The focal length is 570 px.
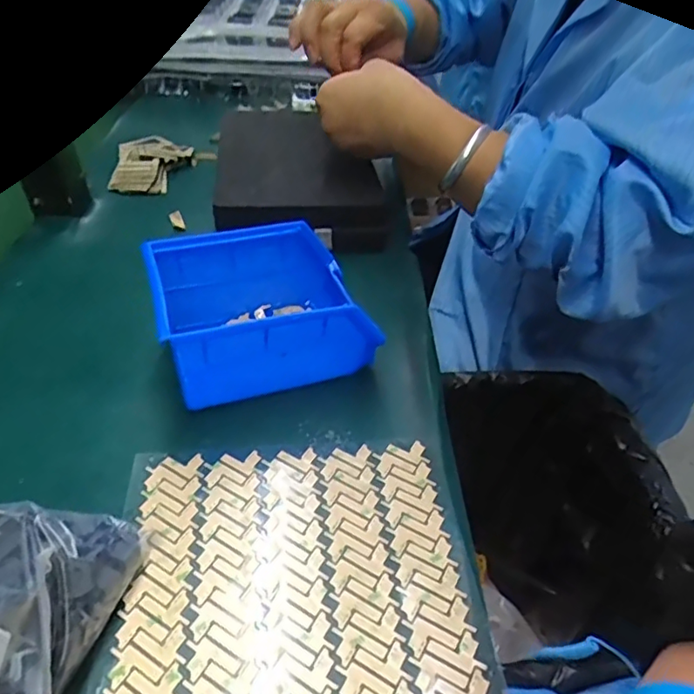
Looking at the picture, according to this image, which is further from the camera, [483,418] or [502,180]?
[483,418]

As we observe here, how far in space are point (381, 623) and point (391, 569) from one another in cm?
2.8

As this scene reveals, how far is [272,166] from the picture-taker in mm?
574

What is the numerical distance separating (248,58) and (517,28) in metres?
0.397

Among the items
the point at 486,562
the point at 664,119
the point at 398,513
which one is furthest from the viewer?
the point at 486,562

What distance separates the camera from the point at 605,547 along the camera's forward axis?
0.543 m

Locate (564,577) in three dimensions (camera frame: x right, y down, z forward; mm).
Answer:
(243, 258, 632)

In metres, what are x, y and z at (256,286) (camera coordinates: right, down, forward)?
(-0.070, -0.047, 0.437)

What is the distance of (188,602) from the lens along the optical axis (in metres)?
0.273

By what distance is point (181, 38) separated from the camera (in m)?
0.808

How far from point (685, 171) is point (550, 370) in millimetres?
314

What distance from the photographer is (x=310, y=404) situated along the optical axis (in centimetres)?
37.5

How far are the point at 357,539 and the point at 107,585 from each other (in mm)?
124

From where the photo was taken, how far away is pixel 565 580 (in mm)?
631

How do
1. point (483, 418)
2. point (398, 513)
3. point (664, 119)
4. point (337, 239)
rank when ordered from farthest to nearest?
point (483, 418)
point (337, 239)
point (664, 119)
point (398, 513)

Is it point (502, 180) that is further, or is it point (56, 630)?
point (502, 180)

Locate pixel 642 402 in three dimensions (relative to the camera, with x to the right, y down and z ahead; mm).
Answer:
(346, 65, 662)

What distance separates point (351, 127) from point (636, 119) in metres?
0.218

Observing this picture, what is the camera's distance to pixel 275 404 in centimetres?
37.5

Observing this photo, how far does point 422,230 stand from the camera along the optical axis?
0.791 metres

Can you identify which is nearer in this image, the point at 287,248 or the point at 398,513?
the point at 398,513

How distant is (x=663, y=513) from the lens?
48.0cm

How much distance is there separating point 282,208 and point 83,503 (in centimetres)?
30.1
